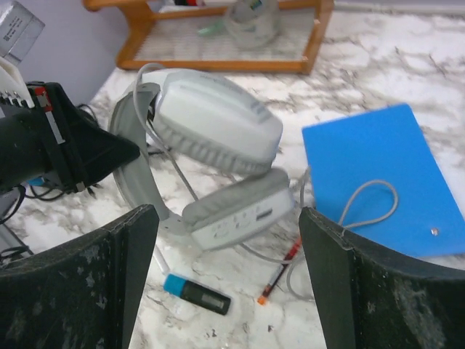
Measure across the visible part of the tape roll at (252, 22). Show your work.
True size ≈ 11.4 cm
Edge pixels: (224, 24), (280, 24)
Size in the image = 280 − 224 = 56 px
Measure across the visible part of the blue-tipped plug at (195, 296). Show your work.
True size ≈ 2.7 cm
Edge pixels: (193, 303), (201, 285)
Size in the image = √((201 − 193)² + (303 − 285)²) = 20 px
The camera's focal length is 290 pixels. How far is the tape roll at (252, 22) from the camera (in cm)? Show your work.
Distance = focal length × true size ÷ size in the image = 290 × 11.4 ÷ 56 = 59.0 cm
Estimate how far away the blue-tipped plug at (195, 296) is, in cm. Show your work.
Distance = focal length × true size ÷ size in the image = 290 × 2.7 ÷ 20 = 39.1 cm
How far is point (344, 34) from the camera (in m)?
0.530
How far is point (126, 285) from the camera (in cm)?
11.8
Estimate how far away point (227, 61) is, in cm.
57.7
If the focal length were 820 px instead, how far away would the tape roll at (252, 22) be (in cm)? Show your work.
Distance = focal length × true size ÷ size in the image = 820 × 11.4 ÷ 56 = 166.9 cm
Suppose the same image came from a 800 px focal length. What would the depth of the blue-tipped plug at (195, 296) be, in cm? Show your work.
Distance = focal length × true size ÷ size in the image = 800 × 2.7 ÷ 20 = 108.0 cm
